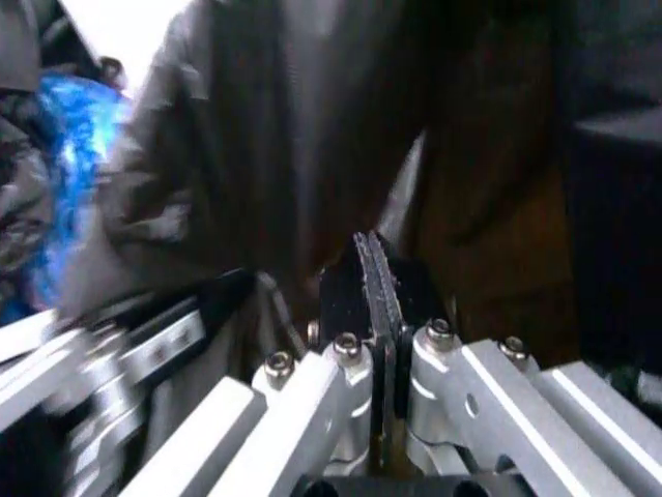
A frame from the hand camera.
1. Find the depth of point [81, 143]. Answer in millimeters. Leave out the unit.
504
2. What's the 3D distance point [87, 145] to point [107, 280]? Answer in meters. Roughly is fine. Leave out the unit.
0.49
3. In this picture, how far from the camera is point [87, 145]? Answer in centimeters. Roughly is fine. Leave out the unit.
50
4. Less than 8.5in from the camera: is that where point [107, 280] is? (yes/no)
yes
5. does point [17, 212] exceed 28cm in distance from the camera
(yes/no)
yes
